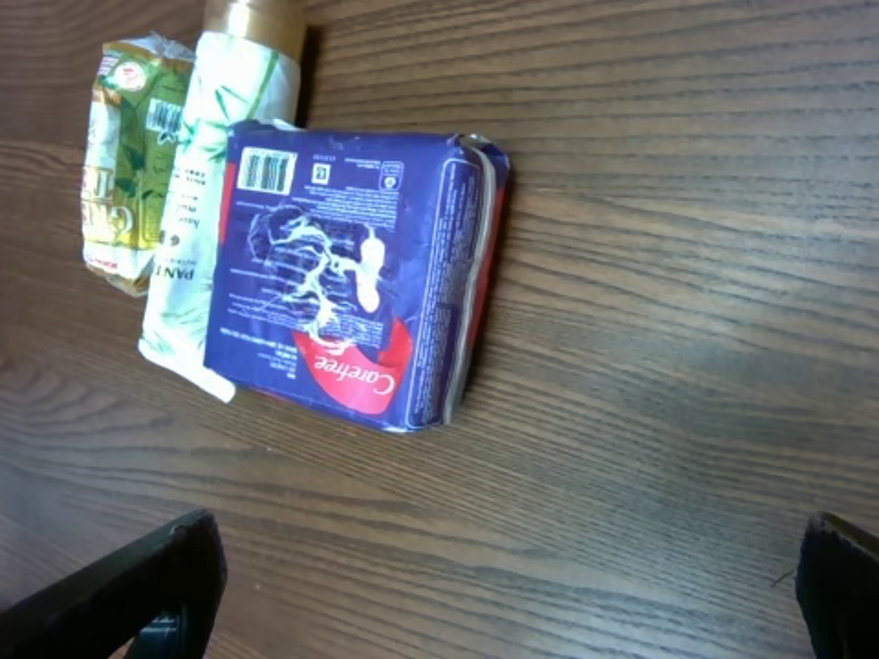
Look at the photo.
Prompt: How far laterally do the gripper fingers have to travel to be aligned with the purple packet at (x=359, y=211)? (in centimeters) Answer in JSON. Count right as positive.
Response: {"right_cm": -6.1}

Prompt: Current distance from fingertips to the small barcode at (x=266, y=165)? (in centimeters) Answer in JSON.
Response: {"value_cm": 22.2}

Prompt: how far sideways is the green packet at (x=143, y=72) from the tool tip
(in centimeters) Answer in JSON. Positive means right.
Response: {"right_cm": -19.0}

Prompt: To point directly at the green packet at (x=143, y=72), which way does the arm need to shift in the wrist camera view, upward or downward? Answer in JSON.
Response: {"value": "up"}

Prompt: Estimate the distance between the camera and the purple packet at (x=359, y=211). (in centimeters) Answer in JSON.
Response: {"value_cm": 24.1}

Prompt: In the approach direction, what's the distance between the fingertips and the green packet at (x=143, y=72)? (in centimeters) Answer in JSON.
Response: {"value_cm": 25.9}

